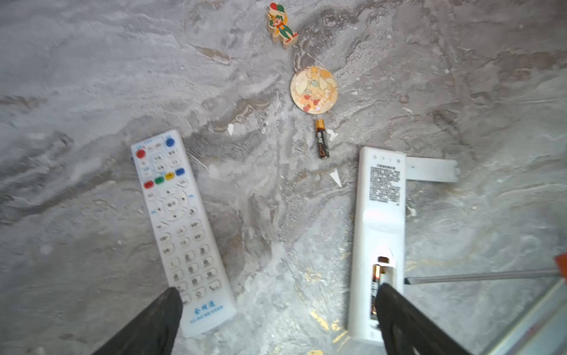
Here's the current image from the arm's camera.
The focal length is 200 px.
For a loop over y counting down from height-1 in top-left-origin pixel coordinates, which is reached first, the white remote control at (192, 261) or the round wooden disc?
the white remote control

Viewed from the camera, which direction does the round wooden disc move if it trades places with the white remote control: right or left?
left

If the white remote control gets towed away from the middle of the image, which side goes first, left or right?
left

Sweeping your gaze down the frame from its upper edge, which would you notice first, the battery at (319, 123) or the white remote control?
the battery

To approach the round wooden disc from its side facing toward the gripper, should you come in from the right or left, in the camera's view?
left

